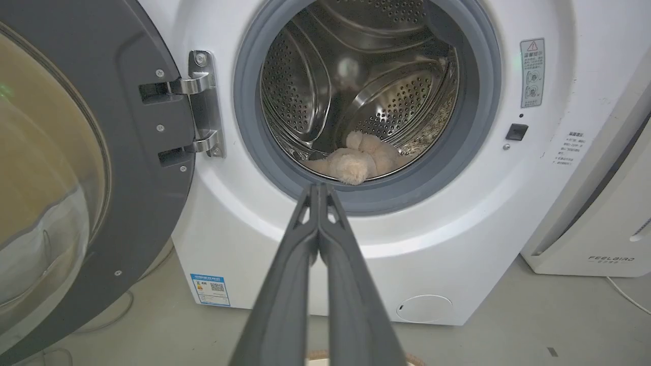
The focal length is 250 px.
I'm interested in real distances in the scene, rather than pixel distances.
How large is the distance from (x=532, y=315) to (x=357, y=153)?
2.100 feet

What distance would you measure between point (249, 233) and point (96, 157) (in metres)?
0.24

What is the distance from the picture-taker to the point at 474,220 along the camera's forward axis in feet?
1.27

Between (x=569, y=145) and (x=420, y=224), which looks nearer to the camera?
(x=569, y=145)

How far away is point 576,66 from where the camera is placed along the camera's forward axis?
10.31 inches

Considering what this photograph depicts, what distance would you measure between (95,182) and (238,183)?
180mm

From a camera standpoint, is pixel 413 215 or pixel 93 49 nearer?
pixel 93 49

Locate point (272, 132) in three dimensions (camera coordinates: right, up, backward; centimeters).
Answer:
(-8.5, 7.5, -42.2)

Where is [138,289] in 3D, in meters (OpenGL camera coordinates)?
(-0.454, -0.279, -0.603)

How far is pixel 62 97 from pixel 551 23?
1.572ft

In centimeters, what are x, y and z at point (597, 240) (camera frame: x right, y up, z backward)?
(72.0, -16.7, -61.0)

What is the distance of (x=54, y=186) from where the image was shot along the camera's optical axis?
0.555 ft

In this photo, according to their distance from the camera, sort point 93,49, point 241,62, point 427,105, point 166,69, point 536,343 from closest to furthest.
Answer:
1. point 93,49
2. point 166,69
3. point 241,62
4. point 427,105
5. point 536,343

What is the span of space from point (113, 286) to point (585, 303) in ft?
3.51

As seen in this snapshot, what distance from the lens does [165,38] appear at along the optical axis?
0.27 meters

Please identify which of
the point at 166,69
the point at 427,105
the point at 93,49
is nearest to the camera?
the point at 93,49

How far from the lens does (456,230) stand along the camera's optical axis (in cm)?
40.1

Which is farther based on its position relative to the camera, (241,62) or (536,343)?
(536,343)

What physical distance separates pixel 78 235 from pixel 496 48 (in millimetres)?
446

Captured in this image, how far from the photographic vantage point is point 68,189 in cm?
17.8

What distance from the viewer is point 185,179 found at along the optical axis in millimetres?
312

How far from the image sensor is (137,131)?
10.02 inches

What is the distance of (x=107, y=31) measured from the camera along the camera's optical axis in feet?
0.68
